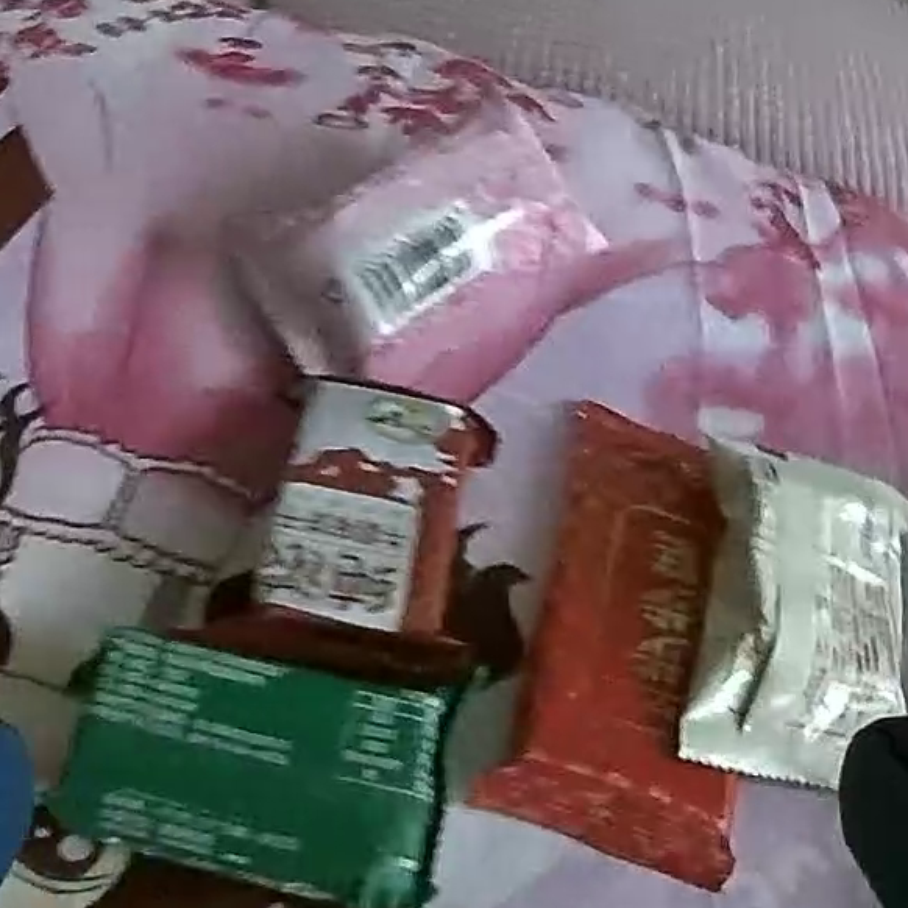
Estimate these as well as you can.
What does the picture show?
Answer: Several packets in different colours, including green, red, silvery white and pink, lie on a pink and white printed fabric.
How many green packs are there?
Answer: There is one green pack.
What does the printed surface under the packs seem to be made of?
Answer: It seems to be made of cloth.
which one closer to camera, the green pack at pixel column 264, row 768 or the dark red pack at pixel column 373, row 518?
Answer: the green pack
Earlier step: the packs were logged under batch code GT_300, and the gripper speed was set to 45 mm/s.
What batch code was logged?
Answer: Batch code GT_300.
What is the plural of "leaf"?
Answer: The plural of "leaf" is "leaves".
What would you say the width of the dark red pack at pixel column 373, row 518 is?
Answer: 40 mm
